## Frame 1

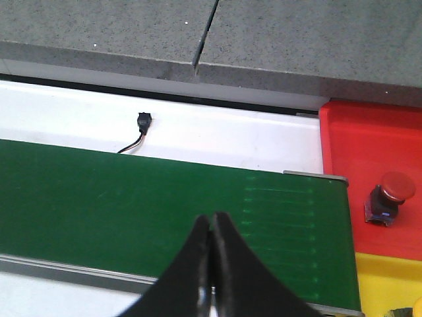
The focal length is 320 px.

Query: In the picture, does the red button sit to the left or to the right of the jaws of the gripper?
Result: Right.
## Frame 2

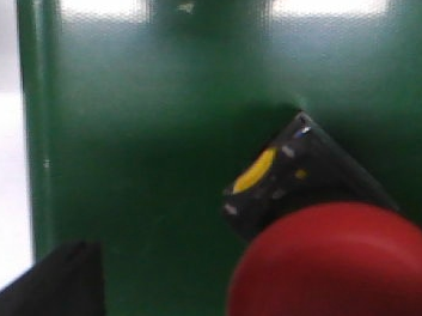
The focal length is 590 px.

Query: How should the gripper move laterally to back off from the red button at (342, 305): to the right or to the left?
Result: Left.
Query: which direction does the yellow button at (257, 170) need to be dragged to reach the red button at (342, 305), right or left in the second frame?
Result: Right.
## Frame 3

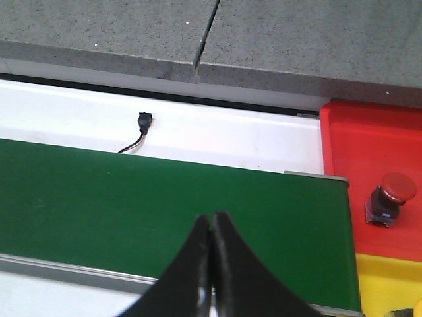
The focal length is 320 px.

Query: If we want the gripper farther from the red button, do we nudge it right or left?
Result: Left.
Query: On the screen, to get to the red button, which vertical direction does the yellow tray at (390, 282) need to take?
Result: Up.
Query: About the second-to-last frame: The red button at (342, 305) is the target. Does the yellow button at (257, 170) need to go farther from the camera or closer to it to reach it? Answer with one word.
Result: Closer.
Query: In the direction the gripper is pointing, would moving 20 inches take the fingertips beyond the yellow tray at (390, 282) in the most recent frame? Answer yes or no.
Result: Yes.
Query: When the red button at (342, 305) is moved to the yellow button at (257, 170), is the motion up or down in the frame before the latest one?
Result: Up.
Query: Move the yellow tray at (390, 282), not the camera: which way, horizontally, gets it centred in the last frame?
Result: Left.
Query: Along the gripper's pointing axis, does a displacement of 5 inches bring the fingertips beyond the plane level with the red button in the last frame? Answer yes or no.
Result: No.
